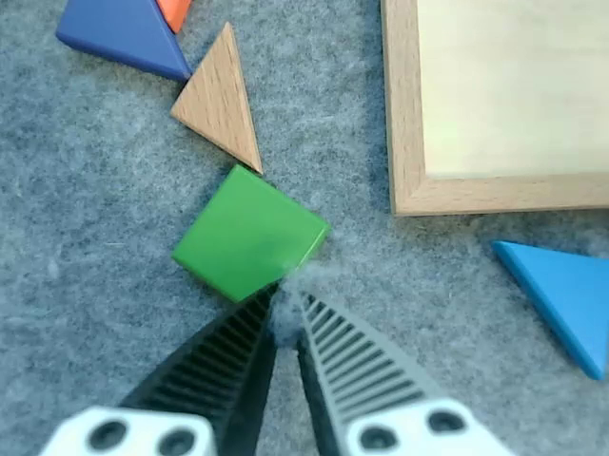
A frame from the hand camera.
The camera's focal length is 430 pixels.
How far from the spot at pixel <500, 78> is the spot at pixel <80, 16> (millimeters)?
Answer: 136 millimetres
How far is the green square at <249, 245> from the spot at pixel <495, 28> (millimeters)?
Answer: 104 millimetres
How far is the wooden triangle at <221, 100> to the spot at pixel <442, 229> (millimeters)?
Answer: 80 millimetres
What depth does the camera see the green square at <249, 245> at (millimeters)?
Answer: 129 millimetres
